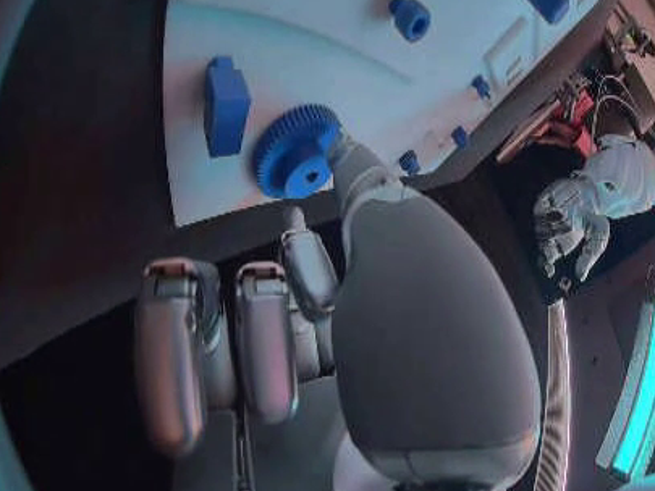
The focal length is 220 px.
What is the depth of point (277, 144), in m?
0.107
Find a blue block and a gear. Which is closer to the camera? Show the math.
Blue block: at (227, 104), depth ~ 5.7 cm
Gear: at (296, 149), depth ~ 11.5 cm
Depths: 5.7 < 11.5
Closer: blue block
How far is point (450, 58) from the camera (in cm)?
12.9
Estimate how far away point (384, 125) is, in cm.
17.1
